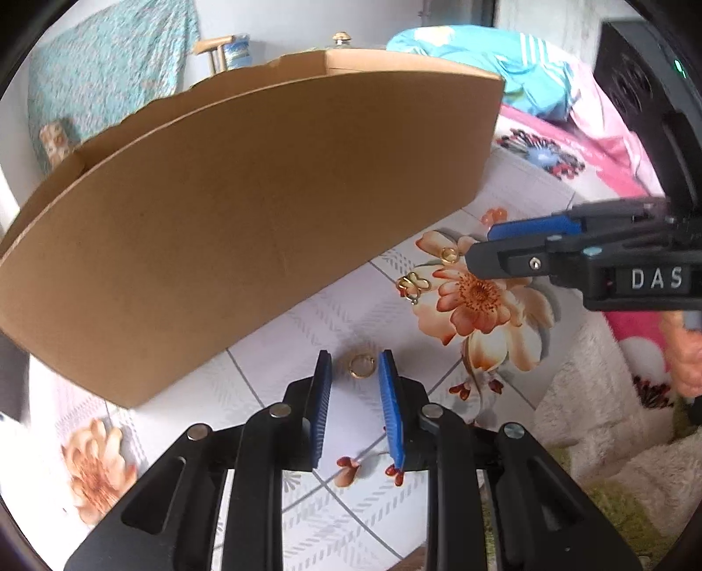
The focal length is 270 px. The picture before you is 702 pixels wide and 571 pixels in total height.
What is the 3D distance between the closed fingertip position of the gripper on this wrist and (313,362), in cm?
1.9

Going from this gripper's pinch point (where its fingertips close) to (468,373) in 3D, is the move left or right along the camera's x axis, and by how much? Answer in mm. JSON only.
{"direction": "right", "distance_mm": 60}

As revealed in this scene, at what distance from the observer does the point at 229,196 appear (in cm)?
7.7

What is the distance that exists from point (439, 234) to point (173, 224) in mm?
165

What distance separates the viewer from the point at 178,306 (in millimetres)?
92

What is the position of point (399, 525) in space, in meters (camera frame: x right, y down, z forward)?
(0.021, 0.099, 0.083)

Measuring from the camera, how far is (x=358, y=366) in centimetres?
12.9

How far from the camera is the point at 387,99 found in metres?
0.084

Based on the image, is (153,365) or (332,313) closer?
(153,365)

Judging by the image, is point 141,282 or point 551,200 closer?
point 141,282

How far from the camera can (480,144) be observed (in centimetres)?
15.0

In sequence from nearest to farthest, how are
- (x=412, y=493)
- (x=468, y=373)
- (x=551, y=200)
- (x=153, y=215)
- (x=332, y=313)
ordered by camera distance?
1. (x=153, y=215)
2. (x=412, y=493)
3. (x=468, y=373)
4. (x=332, y=313)
5. (x=551, y=200)

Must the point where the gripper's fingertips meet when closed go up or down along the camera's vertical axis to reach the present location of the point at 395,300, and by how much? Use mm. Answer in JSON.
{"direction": "up", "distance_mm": 32}

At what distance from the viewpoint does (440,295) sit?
0.152 metres

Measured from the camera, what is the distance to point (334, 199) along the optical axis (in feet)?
0.359

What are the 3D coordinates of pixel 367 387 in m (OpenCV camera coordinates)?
(0.008, 0.043, 0.123)

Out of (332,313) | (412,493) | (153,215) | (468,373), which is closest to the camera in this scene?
(153,215)

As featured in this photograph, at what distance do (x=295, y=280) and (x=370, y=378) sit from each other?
0.199 ft

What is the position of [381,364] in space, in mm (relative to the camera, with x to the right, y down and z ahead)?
(13, 29, 112)

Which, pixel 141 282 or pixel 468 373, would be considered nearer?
pixel 141 282

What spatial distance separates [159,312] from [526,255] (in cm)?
15.3

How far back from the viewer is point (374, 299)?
0.151 metres

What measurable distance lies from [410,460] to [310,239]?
0.316ft

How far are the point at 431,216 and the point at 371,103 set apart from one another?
109 mm

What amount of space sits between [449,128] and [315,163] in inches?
3.30

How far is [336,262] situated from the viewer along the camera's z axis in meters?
0.145

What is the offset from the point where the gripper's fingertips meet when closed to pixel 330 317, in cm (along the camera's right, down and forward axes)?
(-1.1, -2.3, 1.5)
